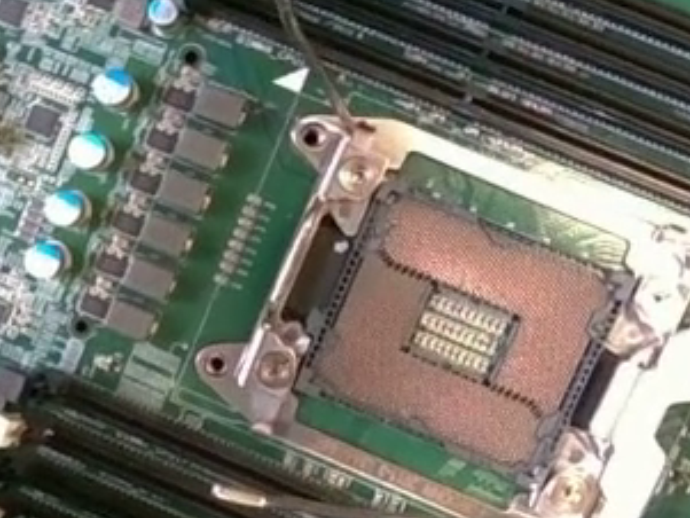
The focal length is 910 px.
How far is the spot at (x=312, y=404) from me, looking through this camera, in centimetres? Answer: 20.6 cm
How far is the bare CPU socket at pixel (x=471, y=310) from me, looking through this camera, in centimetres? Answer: 20.9 cm
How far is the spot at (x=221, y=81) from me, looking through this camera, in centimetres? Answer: 20.6 cm
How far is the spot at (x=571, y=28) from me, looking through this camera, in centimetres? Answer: 20.7 cm
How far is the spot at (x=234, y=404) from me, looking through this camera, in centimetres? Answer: 20.5 cm
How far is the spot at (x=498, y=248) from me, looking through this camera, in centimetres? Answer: 20.9 cm
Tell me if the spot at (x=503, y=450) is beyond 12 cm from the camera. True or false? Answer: True
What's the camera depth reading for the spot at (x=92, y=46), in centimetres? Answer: 20.4 cm
